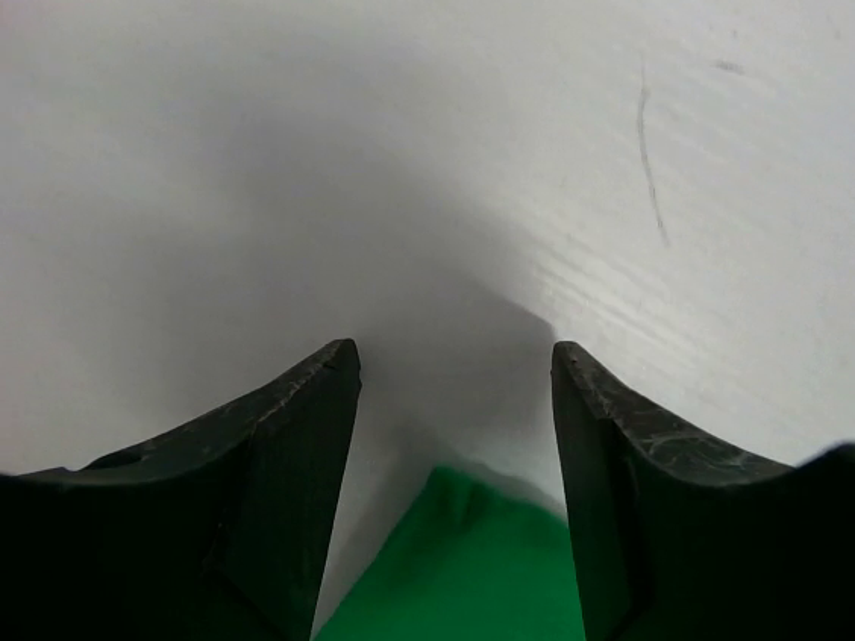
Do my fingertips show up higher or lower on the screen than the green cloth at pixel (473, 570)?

higher

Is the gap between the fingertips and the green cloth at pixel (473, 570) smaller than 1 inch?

nope

